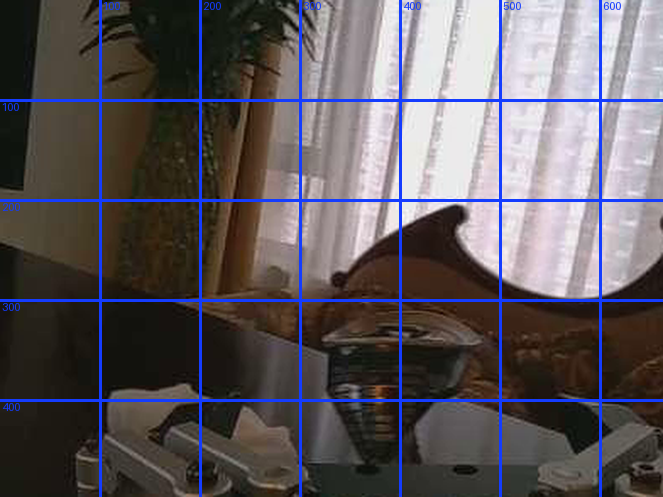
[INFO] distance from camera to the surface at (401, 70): 2.47 m
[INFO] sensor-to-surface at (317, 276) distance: 2.68 m
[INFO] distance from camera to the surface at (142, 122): 2.93 m
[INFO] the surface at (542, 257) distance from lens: 2.19 m
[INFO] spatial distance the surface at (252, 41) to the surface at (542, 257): 1.18 m
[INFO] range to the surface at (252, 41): 2.10 m
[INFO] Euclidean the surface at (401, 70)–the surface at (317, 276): 0.87 m
